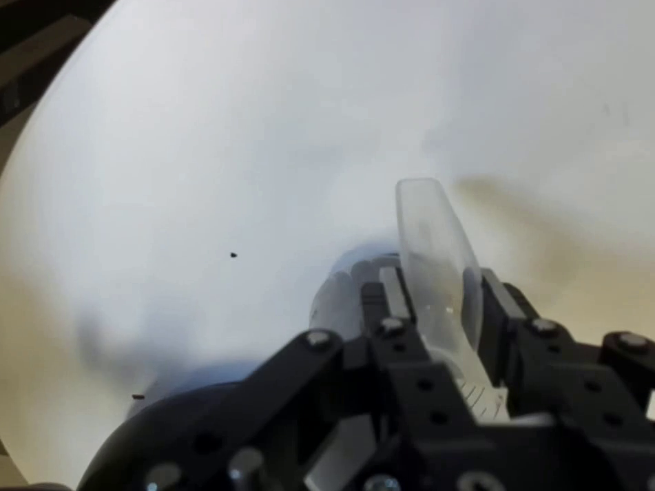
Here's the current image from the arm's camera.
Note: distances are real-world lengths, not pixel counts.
How much distance lies between the spot at (x=342, y=349) and the spot at (x=567, y=385), point to point?
4.9 centimeters
What's the spatial distance between the spot at (x=517, y=390) and the spot at (x=18, y=173)?
22.6 centimeters
does the spot at (x=479, y=74) exceed 30 centimeters in distance from the camera
Return a boolean.
false
quick check: the spot at (x=567, y=385) or the spot at (x=342, y=349) closer to cam?
the spot at (x=567, y=385)
The spot at (x=314, y=376) or the spot at (x=29, y=416), which one's closer?
the spot at (x=314, y=376)
Range to the spot at (x=517, y=390)?
12.5 centimeters
Find the depth of the spot at (x=18, y=173).
23.2 centimeters
